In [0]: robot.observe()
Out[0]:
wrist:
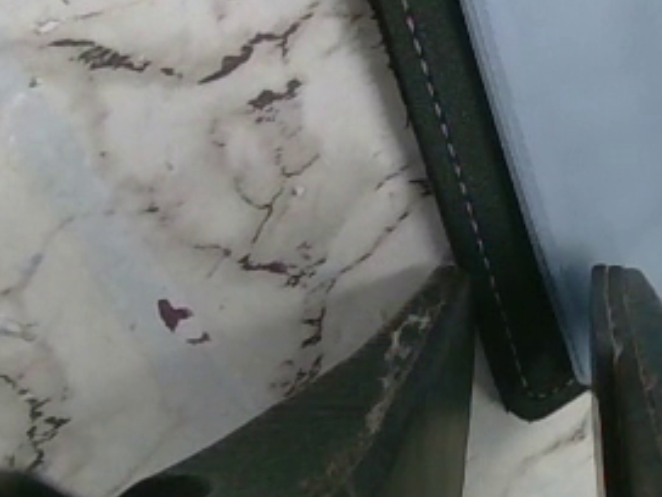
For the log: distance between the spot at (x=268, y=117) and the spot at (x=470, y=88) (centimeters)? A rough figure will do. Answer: 3 cm.
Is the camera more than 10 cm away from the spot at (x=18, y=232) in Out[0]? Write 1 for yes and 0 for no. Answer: 1
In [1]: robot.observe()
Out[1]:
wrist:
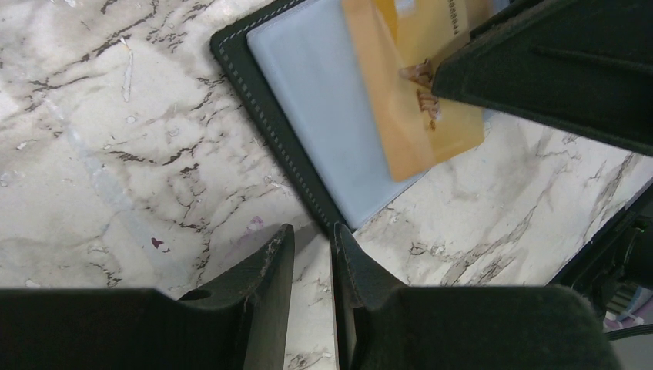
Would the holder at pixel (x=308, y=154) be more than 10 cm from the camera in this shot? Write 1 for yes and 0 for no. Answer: 1
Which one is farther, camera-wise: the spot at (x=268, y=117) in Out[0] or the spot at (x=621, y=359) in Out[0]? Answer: The spot at (x=268, y=117) in Out[0].
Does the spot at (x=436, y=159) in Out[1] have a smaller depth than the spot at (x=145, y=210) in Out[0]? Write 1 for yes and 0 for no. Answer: 0
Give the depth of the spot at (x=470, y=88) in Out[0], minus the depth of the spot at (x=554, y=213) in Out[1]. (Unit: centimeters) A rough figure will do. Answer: -12 cm.
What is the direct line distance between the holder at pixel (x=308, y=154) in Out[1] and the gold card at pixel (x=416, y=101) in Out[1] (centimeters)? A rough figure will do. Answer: 6 cm.
